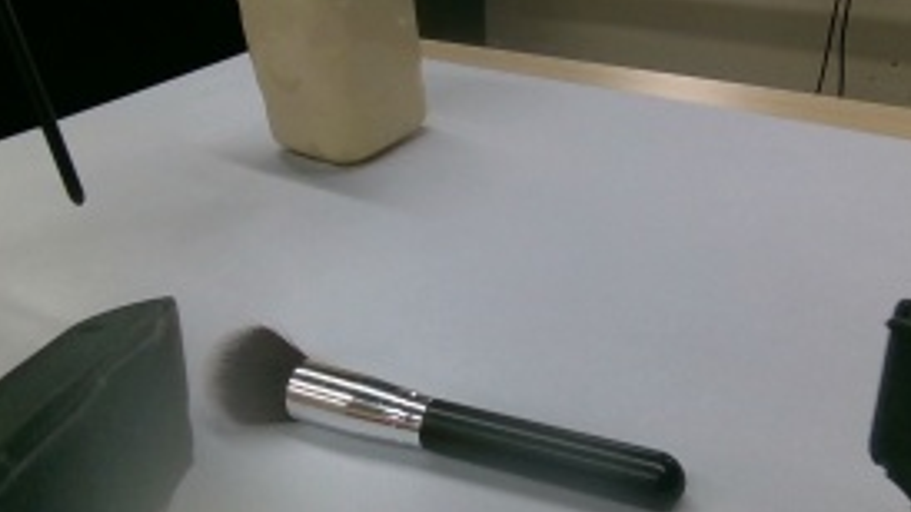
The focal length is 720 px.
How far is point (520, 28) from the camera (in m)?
1.760
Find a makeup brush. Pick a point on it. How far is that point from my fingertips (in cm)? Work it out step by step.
Where the fingertips would meet: at (521, 316), depth ≈ 11.2 cm
Makeup brush: at (277, 387), depth ≈ 24.8 cm
Ahead = object depth − fingertip depth = 24.8 − 11.2 = 13.6 cm
Right of the fingertips ≈ -7.3 cm
Down from the fingertips ≈ 3.2 cm
Straight-line distance = √(ahead² + right² + down²) = √(13.6² + (-7.3)² + 3.2²) = 15.8 cm
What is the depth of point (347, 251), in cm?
35.2
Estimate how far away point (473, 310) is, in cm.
29.9
